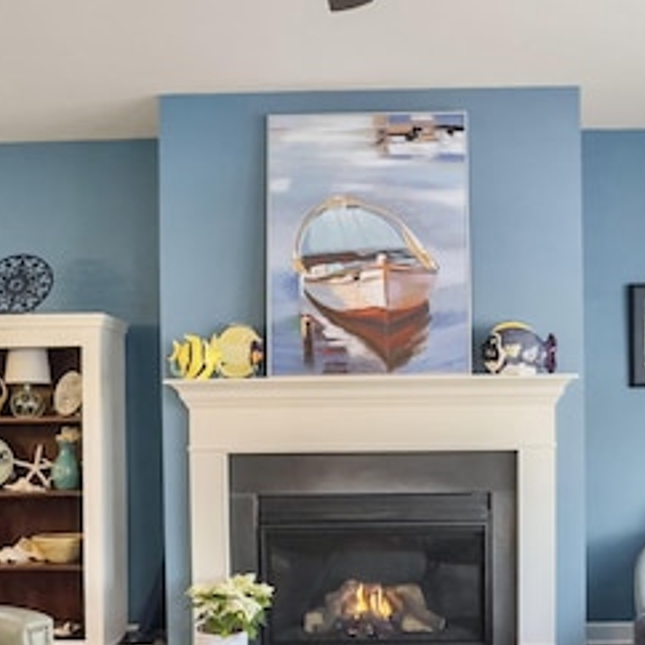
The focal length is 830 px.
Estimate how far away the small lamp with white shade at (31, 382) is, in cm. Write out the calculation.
Endpoints: (28, 347), (28, 418)
Real size ~ 36.0 cm
Apparent size = 418 - 347 = 71 px
Depth = focal length * real size / apparent size = 830 * 36.0 / 71 = 420.8 cm
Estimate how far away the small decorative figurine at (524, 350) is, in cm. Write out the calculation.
Endpoints: (481, 347), (557, 347)
Real size ~ 34.8 cm
Apparent size = 557 - 481 = 76 px
Depth = focal length * real size / apparent size = 830 * 34.8 / 76 = 380.1 cm
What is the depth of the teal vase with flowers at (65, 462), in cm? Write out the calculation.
Endpoints: (65, 425), (64, 491)
Real size ~ 33.4 cm
Apparent size = sqrt((65 - 64)**2 + (491 - 425)**2) = 66 px
Depth = focal length * real size / apparent size = 830 * 33.4 / 66 = 420.0 cm
